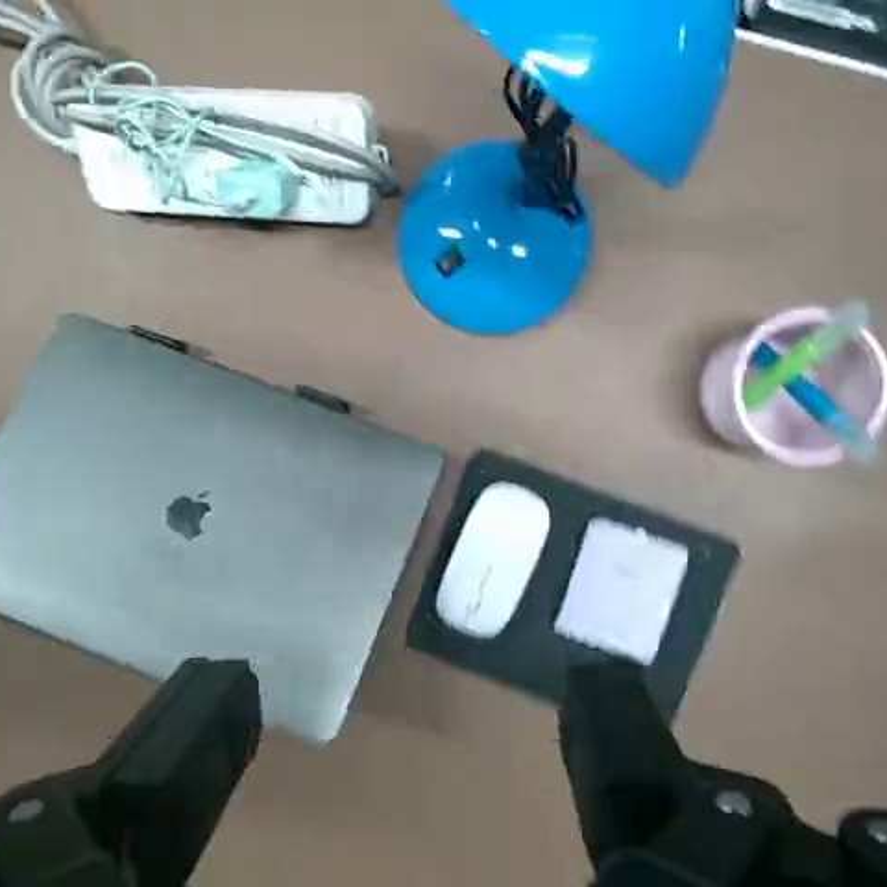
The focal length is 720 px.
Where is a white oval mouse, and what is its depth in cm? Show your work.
Location: (507, 527)
Edge pixels: (463, 630), (523, 489)
Span in pixels = sqrt((523 - 463)^2 + (630 - 489)^2) = 153 px
Real span ≈ 10.8 cm
Depth = focal length * real span / span in pixels = 720 * 10.8 / 153 = 50.8 cm
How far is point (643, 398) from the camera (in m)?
0.506
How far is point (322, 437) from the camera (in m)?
0.504
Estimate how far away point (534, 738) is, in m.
0.523
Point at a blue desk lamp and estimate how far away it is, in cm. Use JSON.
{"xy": [494, 241], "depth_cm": 49.6}
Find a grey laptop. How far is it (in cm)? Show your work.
Location: (165, 509)
Edge pixels: (122, 662), (237, 374)
Span in pixels = sqrt((237 - 122)^2 + (662 - 374)^2) = 310 px
Real span ≈ 21.0 cm
Depth = focal length * real span / span in pixels = 720 * 21.0 / 310 = 48.8 cm
